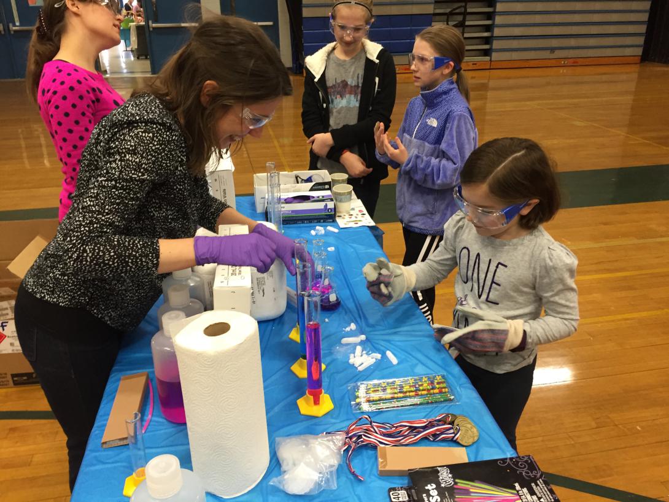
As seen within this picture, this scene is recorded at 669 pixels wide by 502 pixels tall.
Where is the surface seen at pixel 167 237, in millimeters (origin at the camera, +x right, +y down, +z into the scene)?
(-423, -35, 1312)

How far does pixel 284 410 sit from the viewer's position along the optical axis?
1219 mm

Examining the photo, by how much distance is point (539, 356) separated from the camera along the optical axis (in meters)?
2.61

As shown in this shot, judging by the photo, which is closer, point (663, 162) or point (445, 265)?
point (445, 265)

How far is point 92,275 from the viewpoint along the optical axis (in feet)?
3.68

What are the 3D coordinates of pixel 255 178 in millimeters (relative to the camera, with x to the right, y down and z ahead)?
(-370, -338, 2416)

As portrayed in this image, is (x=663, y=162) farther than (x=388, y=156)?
Yes

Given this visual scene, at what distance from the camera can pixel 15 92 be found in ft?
27.7

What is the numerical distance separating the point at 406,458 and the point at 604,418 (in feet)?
5.11

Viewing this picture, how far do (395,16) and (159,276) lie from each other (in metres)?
10.1

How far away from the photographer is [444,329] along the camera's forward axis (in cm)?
143

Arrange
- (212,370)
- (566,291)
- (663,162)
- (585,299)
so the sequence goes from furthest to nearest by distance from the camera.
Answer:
(663,162), (585,299), (566,291), (212,370)

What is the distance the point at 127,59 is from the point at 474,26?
756 centimetres

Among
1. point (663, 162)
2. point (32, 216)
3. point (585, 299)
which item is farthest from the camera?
point (663, 162)

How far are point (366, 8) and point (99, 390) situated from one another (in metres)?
2.03

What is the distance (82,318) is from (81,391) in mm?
222

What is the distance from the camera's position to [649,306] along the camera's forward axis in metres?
2.98

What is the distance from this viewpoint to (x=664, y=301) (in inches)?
119

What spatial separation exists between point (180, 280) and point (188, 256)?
22cm

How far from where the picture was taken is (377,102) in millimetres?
2705

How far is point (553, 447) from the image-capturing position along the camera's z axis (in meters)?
2.08

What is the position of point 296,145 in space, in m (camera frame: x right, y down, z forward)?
(-0.44, -1.22, 5.98)

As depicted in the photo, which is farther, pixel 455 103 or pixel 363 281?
pixel 455 103
